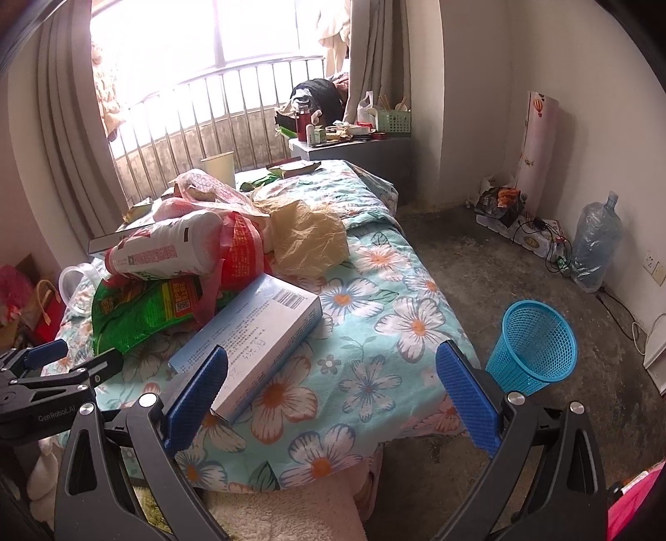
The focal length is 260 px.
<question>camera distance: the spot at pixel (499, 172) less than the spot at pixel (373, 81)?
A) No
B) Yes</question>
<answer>A</answer>
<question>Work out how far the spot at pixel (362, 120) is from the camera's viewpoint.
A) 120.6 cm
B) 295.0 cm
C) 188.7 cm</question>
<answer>A</answer>
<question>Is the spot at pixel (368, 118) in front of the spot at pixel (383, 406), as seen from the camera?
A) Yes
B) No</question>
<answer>B</answer>
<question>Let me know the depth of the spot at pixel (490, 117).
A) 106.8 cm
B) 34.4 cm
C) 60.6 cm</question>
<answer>A</answer>
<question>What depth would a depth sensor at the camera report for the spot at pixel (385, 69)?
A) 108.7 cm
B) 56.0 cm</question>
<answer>A</answer>
